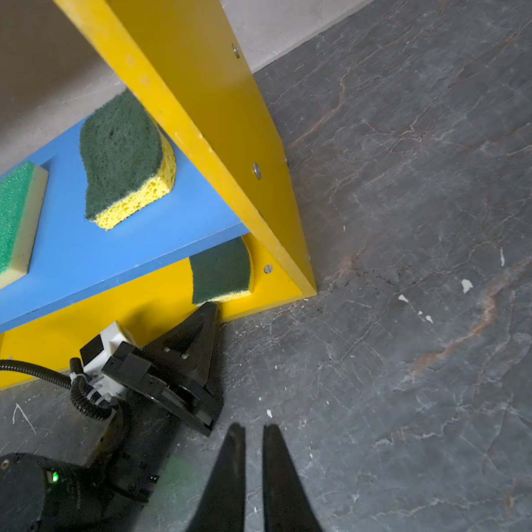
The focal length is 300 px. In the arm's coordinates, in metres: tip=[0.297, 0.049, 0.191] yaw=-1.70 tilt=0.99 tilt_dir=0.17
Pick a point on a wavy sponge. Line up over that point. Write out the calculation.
Wavy sponge: pixel (125, 148)
Spot straight below the gripper: (343, 427)
Gap right in the picture ≈ -0.104 m
Gap up in the picture ≈ 0.172 m
Picture right, in the arm's axes = (cos(yaw), sin(yaw)) = (cos(-1.70), sin(-1.70)) = (-0.129, -0.992)
Picture up, in the arm's axes = (-sin(yaw), cos(yaw)) = (0.992, -0.129)
Move = gap right × picture right + gap up × picture up = -0.104 × (-0.129, -0.992) + 0.172 × (0.992, -0.129) = (0.184, 0.081) m
New position = tip + move = (0.297, 0.049) + (0.184, 0.081) = (0.481, 0.130) m
Length of the move = √(0.184² + 0.081²) = 0.201 m
Lined up already (within 0.02 m)? 0.201 ≥ 0.02, so no
